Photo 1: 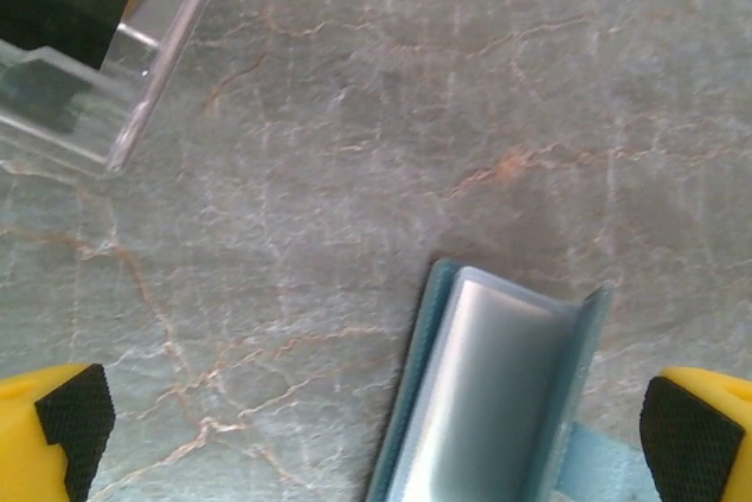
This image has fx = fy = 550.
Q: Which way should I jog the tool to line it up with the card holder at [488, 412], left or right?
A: Right, as far as I can tell.
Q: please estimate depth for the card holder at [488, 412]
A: It's about 21.8 centimeters away.
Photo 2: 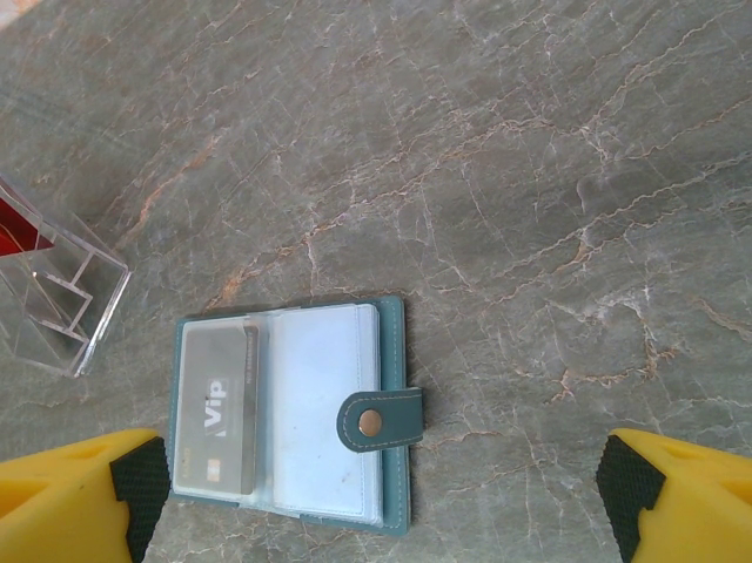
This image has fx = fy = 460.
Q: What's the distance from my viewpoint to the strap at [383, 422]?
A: That's 17.4 centimeters.
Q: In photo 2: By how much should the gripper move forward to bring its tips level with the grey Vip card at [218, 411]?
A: About 12.4 centimeters, forward only.
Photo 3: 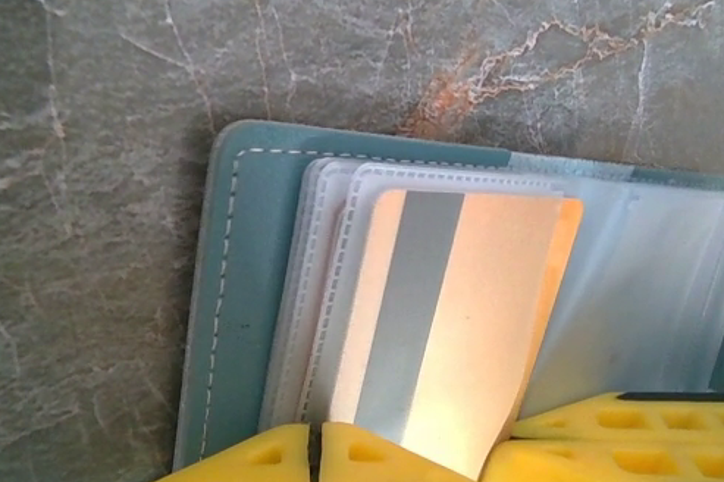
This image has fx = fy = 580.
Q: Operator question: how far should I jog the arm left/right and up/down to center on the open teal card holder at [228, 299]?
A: 1.3 centimeters left and 2.7 centimeters up.
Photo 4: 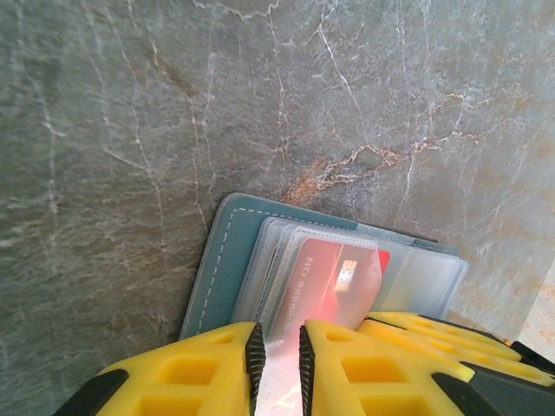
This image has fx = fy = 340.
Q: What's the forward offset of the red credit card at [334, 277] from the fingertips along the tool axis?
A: 2.0 centimeters more.
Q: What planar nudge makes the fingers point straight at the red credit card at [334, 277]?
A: Move 1.8 centimeters right and 0.4 centimeters up.
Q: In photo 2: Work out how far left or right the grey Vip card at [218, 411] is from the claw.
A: It comes to 8.8 centimeters left.
